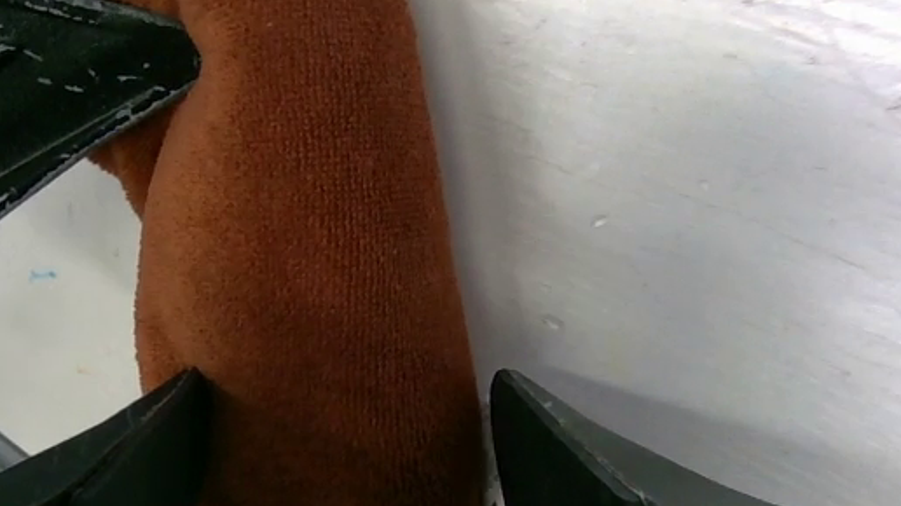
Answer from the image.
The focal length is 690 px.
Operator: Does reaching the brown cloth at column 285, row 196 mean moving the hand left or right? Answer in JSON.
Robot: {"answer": "left"}
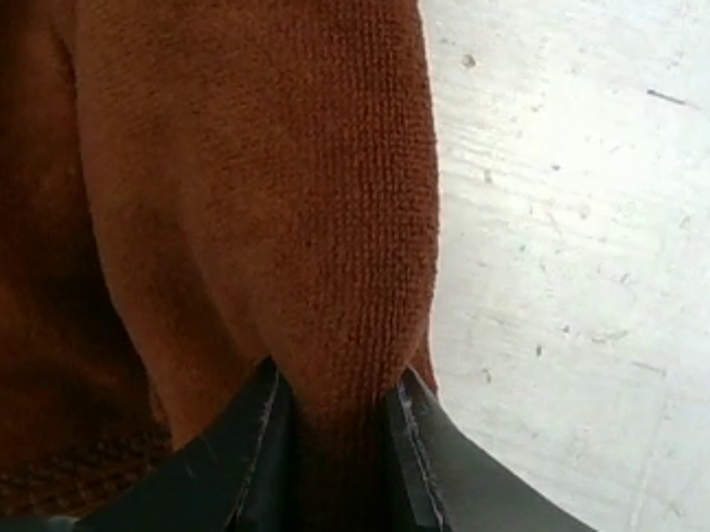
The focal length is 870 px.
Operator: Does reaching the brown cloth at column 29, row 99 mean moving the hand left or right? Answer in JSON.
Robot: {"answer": "left"}
